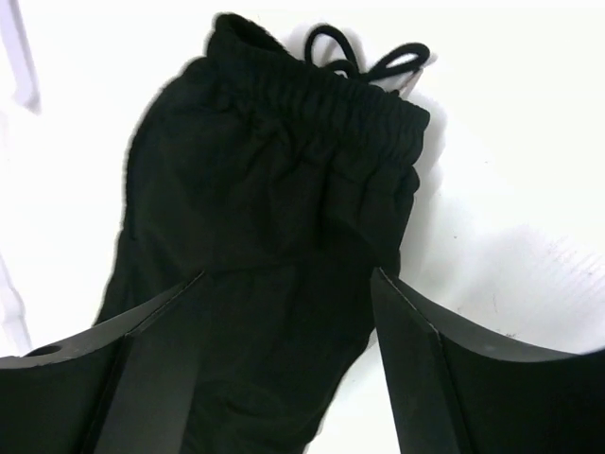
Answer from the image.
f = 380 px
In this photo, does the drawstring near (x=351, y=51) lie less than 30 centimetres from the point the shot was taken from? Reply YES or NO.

YES

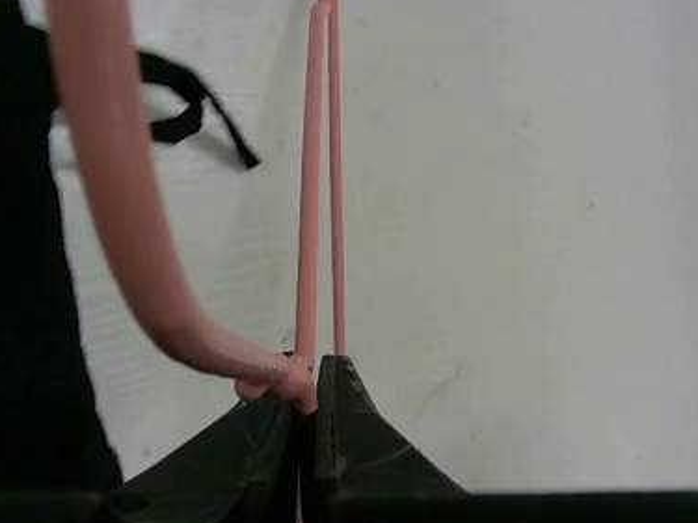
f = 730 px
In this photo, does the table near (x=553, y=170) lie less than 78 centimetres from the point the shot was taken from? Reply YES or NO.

YES

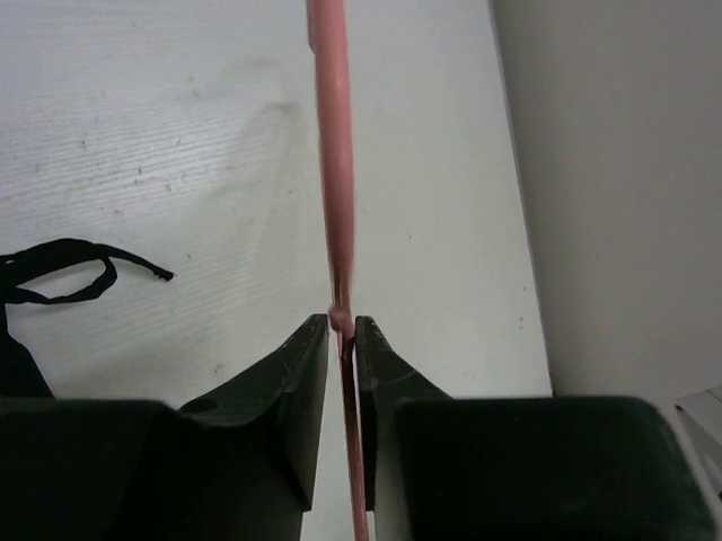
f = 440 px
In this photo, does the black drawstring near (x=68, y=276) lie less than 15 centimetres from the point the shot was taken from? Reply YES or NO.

NO

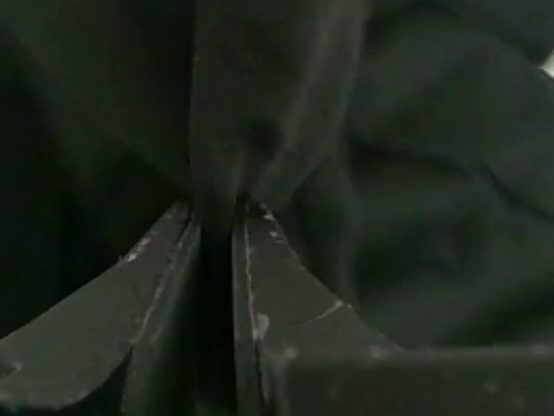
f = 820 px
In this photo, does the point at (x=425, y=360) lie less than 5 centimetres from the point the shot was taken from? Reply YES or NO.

YES

